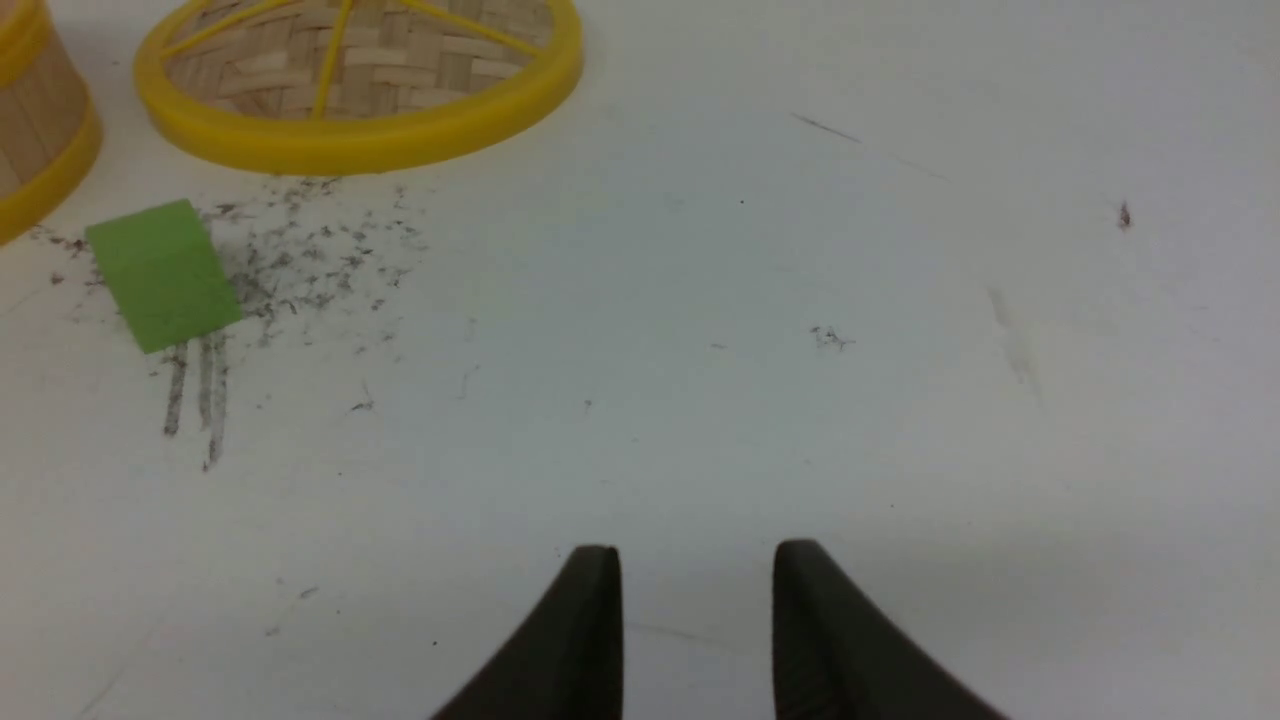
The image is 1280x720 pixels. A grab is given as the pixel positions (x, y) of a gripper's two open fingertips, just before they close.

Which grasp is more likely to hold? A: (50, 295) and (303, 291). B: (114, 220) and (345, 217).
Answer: A

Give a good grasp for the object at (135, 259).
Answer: [[89, 324], [257, 268]]

